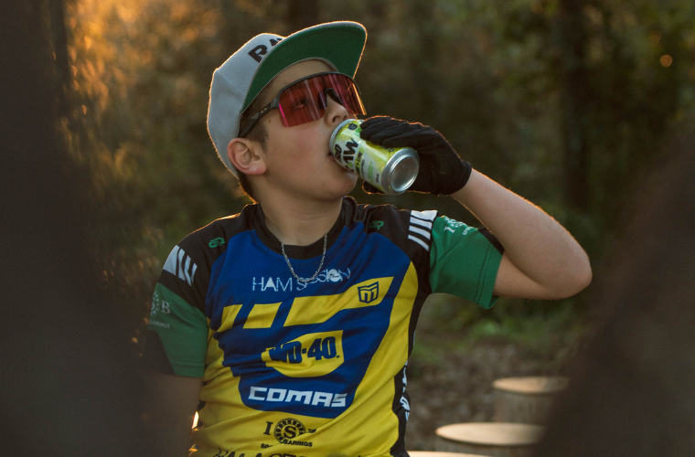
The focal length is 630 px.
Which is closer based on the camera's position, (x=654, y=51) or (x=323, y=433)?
(x=323, y=433)

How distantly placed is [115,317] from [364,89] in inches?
509

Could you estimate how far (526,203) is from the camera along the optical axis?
1.83 metres

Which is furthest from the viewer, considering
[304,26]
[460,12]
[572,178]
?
[460,12]

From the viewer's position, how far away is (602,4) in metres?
10.1

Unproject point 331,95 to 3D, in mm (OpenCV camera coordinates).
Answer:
(-50, -415, 1963)

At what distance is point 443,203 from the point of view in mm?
12430

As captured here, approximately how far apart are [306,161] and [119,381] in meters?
1.21

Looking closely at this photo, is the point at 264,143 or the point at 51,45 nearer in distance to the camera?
the point at 51,45

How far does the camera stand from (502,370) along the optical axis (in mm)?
7160

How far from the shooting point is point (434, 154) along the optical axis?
1739 millimetres

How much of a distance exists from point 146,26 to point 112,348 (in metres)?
16.7

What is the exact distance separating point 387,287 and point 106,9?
3640 mm

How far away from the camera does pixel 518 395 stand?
420cm

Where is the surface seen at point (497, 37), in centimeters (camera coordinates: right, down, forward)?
(294, -375, 1237)

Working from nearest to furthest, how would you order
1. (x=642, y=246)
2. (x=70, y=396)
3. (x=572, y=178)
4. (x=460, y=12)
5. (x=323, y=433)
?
(x=642, y=246) → (x=70, y=396) → (x=323, y=433) → (x=572, y=178) → (x=460, y=12)

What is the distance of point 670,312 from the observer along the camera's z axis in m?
0.50

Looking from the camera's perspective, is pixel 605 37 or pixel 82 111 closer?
pixel 82 111

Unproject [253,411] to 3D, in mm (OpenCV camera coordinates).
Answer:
(-269, 526, 1805)

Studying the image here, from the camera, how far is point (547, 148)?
597 inches

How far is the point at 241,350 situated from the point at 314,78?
86cm

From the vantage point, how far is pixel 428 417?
19.5 feet

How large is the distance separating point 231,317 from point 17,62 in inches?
51.1
